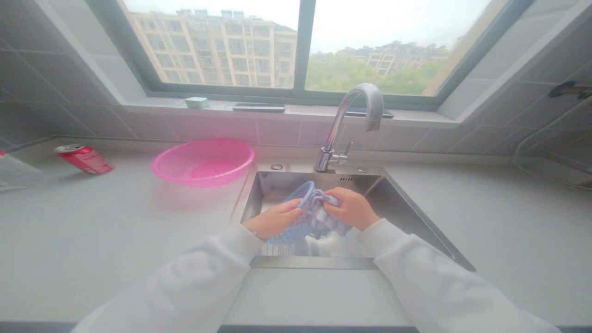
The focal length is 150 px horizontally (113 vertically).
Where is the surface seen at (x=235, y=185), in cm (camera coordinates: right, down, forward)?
(-16.4, 7.4, 44.7)

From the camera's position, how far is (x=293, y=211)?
29.3 cm

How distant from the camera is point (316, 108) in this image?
1.747ft

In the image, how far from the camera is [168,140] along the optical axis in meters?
0.569

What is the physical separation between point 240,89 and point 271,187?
52.7cm

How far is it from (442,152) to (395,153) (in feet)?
0.607

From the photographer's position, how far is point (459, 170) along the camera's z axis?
572 millimetres

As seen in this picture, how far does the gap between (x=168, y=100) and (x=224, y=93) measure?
0.202 m

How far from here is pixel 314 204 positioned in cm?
32.7

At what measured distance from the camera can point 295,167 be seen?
137.1cm

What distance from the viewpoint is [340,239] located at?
514 millimetres

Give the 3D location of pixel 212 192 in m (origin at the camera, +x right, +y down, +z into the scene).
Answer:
(-0.219, 0.097, 0.417)

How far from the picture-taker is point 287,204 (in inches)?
11.65

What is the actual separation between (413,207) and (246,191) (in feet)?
1.575

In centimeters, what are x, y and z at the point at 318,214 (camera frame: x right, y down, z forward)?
(6.2, 13.6, 31.0)

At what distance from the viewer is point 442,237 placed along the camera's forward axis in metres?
0.332
